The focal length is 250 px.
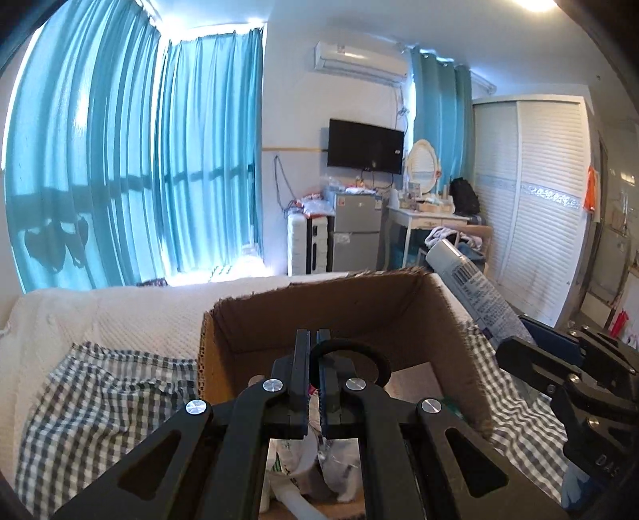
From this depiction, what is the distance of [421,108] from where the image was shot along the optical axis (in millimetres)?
1749

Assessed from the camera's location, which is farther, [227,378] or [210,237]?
[210,237]

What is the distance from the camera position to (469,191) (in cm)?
200.6

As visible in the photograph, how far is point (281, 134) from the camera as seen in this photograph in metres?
1.730

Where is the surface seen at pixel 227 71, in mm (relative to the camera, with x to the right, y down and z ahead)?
(-695, -1697, 1445)

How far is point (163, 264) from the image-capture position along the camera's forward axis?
1.871 metres

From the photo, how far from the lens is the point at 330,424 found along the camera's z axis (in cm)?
7.1

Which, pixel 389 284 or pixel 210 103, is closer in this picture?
pixel 389 284

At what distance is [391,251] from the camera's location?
2.112 metres

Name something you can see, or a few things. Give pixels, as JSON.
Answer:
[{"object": "black ring", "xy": [352, 355]}]

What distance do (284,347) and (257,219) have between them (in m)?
1.783

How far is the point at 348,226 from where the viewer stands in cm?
174.7

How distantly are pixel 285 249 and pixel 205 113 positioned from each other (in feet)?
4.562

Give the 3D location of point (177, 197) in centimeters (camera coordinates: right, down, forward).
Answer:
(-112.2, -64.7, 179.6)

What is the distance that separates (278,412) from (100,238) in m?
1.318

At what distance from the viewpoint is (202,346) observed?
20.2cm

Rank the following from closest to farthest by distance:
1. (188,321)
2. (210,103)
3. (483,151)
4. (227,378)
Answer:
(227,378) → (188,321) → (210,103) → (483,151)

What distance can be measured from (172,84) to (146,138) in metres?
0.573
